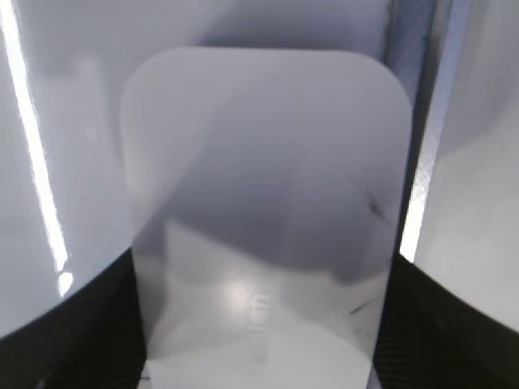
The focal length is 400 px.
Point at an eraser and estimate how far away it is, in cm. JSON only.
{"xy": [268, 187], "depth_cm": 8.9}
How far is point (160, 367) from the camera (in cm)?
10.4
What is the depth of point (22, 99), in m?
0.116
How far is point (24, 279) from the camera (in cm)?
14.5
